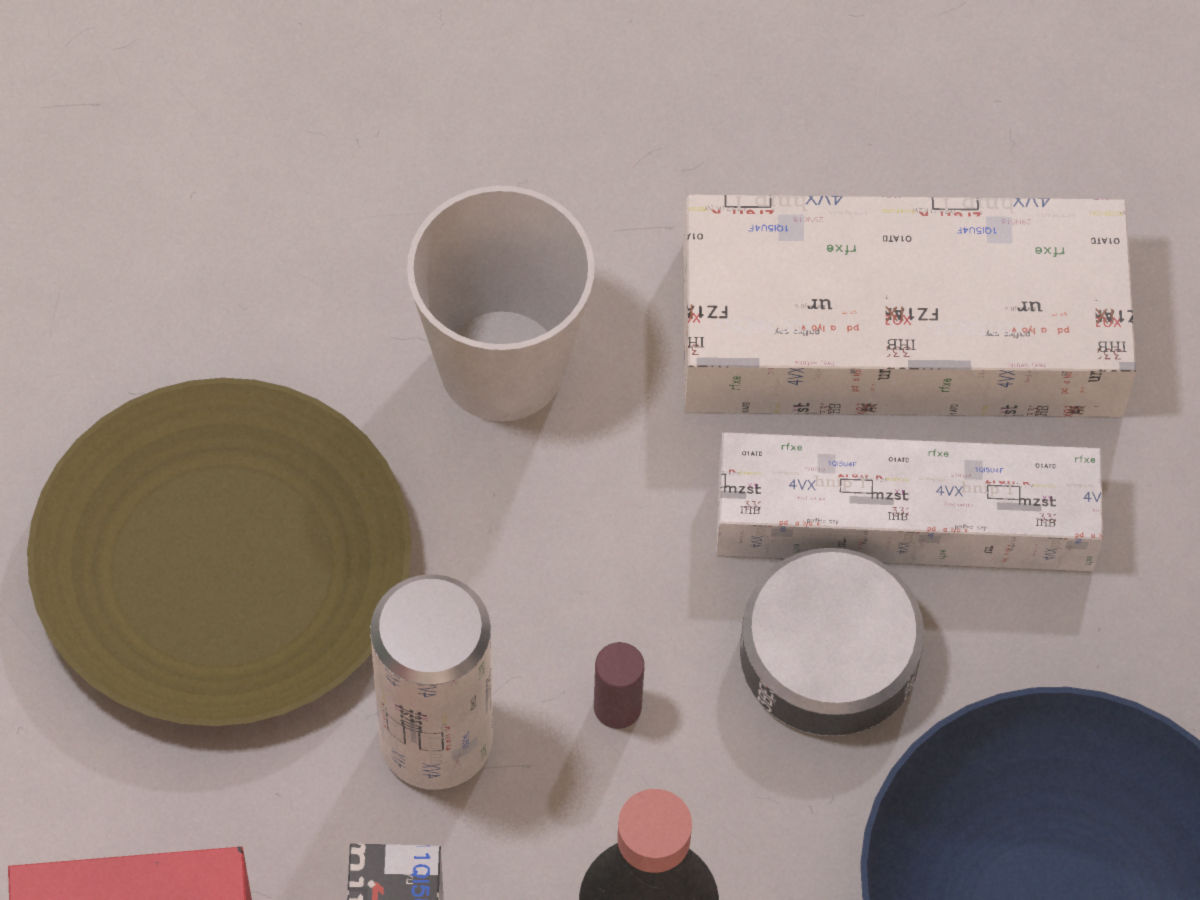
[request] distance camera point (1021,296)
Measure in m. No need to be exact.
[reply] The depth is 2.0 m.
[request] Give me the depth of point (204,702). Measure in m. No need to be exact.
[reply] About 1.9 m.
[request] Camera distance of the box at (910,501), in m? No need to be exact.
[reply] The camera is 2.0 m from the box at (910,501).
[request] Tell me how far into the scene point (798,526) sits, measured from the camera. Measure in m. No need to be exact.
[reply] Depth: 2.0 m.
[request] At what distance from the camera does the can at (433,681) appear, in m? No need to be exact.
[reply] It's roughly 1.8 m from the lens.
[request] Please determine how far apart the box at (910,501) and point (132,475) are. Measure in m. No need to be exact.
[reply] Straight line: 0.4 m.
